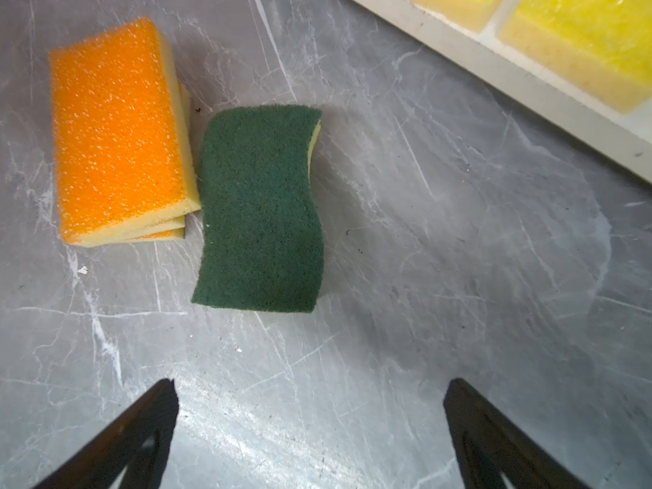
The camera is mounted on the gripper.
Q: If the yellow sponge located at <618, 46> were stacked directly on top of the orange-topped sponge located at <126, 180>, which way would the yellow sponge located at <618, 46> have to shift sideways in the image: right or left?
A: left
Q: In standard image pixel coordinates, would the check x(the green-topped sponge located at <263, 255>) > x(the yellow sponge located at <618, 46>) pass?
A: no
Q: If you stood behind the lens, would the orange-topped sponge located at <126, 180> be on your right compared to the green-topped sponge located at <263, 255>?
A: no
Q: Scanning upward from the bottom edge of the image, which of the yellow sponge located at <618, 46> or the orange-topped sponge located at <126, 180> do you hit last?
A: the yellow sponge
